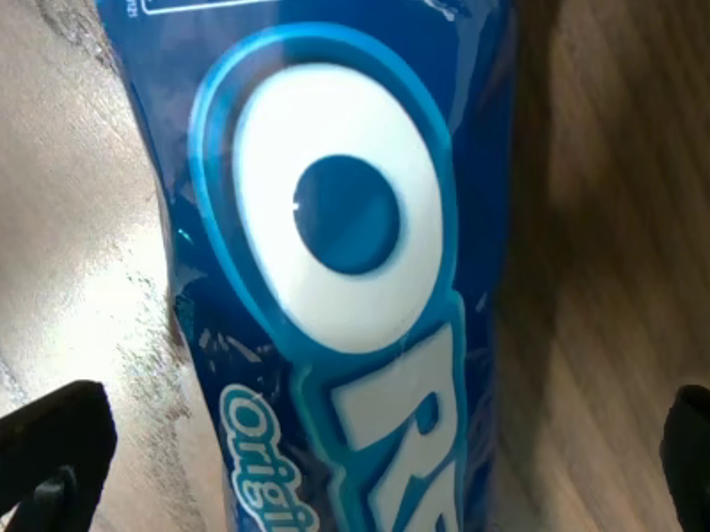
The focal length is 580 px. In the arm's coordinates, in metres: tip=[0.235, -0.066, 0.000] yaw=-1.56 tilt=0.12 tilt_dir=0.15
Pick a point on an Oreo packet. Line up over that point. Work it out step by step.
Oreo packet: pixel (304, 11)
Spot straight below the gripper: (379, 368)
Offset right in the picture ≈ -0.006 m
Offset up in the picture ≈ 0.063 m
Picture right, in the arm's axes = (cos(yaw), sin(yaw)) = (cos(-1.56), sin(-1.56)) = (0.011, -1.000)
Picture up, in the arm's axes = (-sin(yaw), cos(yaw)) = (1.000, 0.011)
Move = offset right × picture right + offset up × picture up = -0.006 × (0.011, -1.000) + 0.063 × (1.000, 0.011) = (0.063, 0.007) m
New position = tip + move = (0.235, -0.066) + (0.063, 0.007) = (0.298, -0.059) m
Length of the move = √(0.063² + 0.007²) = 0.063 m
Lined up to begin with (within 0.02 m)? 0.063 ≥ 0.02, so no
